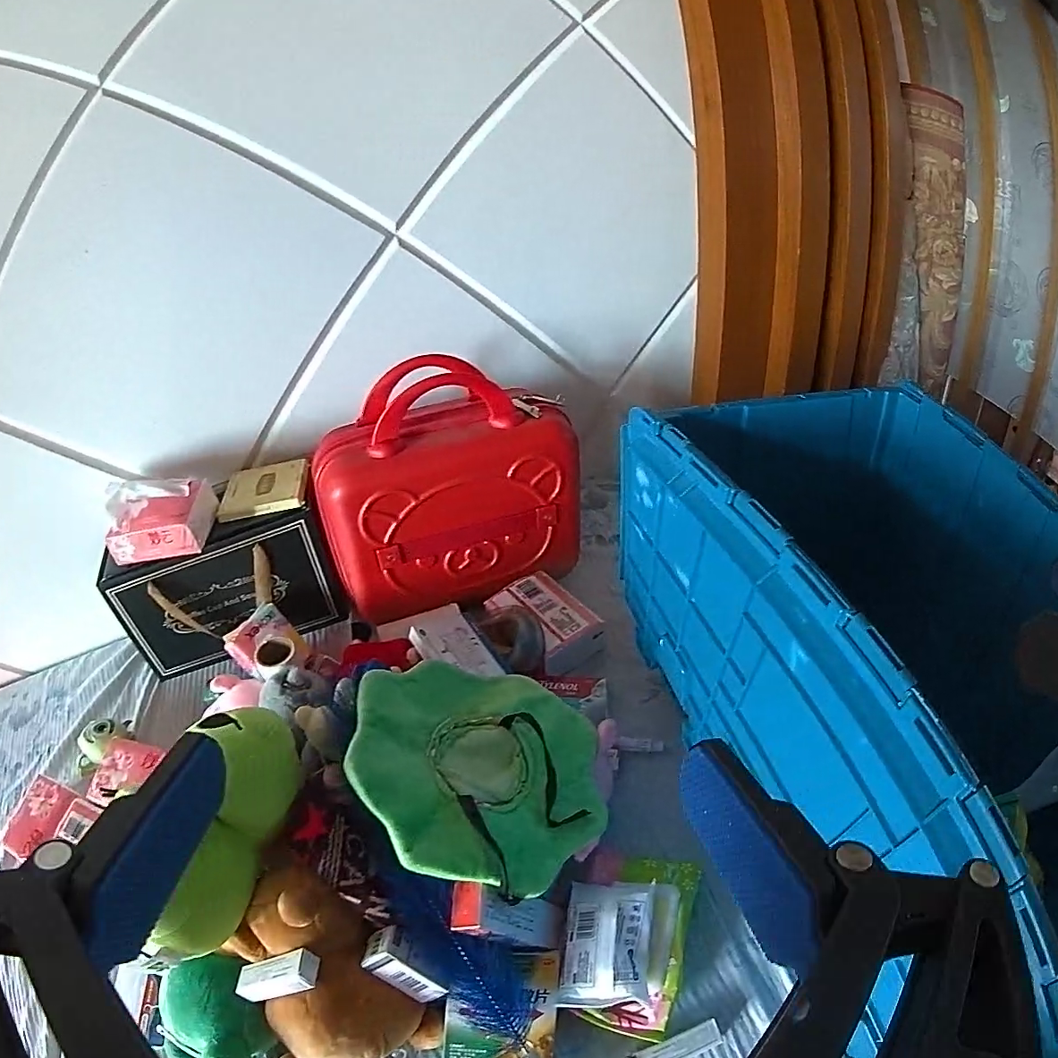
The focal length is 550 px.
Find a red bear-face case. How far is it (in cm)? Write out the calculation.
Position in the image: (450, 503)
Opposite edges: (318, 517), (576, 439)
Span in the image = √((576 - 318)² + (517 - 439)²) = 270 px
Actual span ≈ 28.7 cm
Distance from the camera = focal length · actual span / span in the image = 550 · 28.7 / 270 = 58.5 cm
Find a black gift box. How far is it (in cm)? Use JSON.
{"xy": [218, 592], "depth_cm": 60.0}
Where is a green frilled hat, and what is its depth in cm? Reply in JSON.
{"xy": [479, 767], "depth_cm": 40.6}
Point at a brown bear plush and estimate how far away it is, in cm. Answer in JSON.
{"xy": [323, 976], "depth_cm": 30.2}
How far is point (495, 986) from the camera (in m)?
0.311
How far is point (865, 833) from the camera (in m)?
0.204
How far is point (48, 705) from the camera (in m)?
0.636
